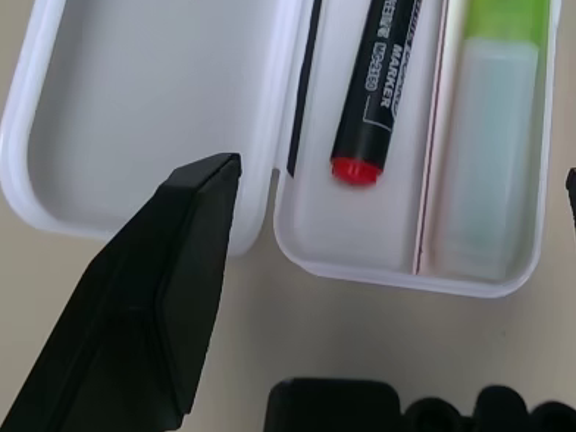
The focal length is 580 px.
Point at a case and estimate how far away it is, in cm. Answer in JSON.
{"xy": [203, 2], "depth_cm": 17.7}
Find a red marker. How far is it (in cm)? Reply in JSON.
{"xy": [362, 141], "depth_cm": 19.3}
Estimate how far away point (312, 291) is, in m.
0.20
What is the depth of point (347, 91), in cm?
20.9
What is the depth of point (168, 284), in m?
0.08
